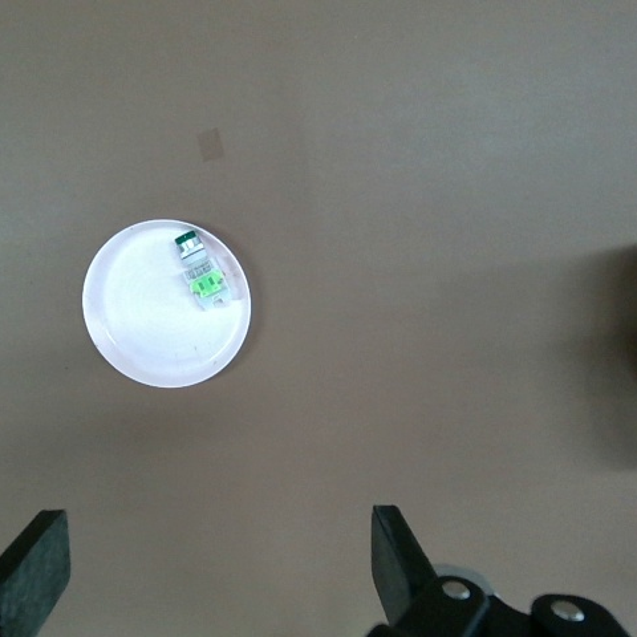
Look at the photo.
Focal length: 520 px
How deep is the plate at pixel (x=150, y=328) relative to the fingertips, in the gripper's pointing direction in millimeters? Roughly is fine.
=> 418 millimetres
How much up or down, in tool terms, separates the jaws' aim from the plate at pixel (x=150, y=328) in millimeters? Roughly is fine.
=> Up: 21 millimetres
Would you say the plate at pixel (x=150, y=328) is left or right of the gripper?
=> Left
